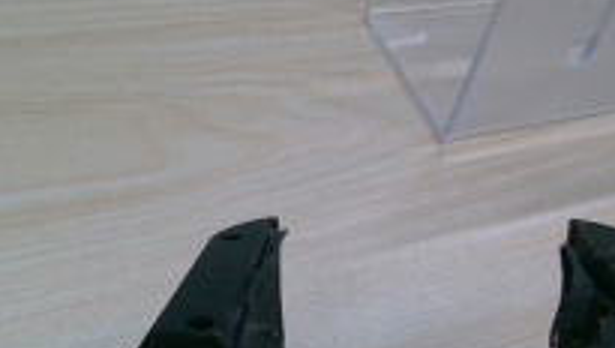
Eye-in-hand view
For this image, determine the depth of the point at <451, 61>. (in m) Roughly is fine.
0.23 metres.
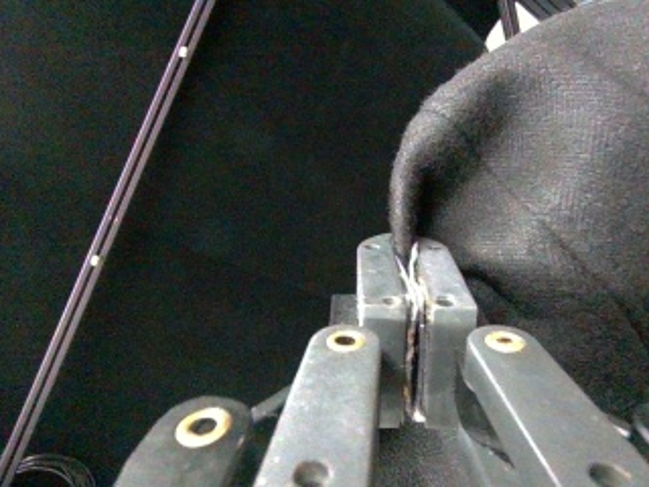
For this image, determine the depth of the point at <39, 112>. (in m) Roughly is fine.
0.97 metres.
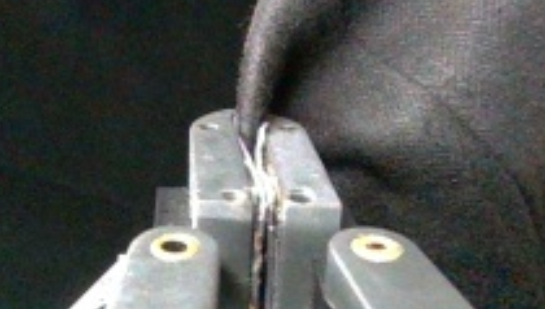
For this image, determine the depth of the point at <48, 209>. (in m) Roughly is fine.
1.22 metres.
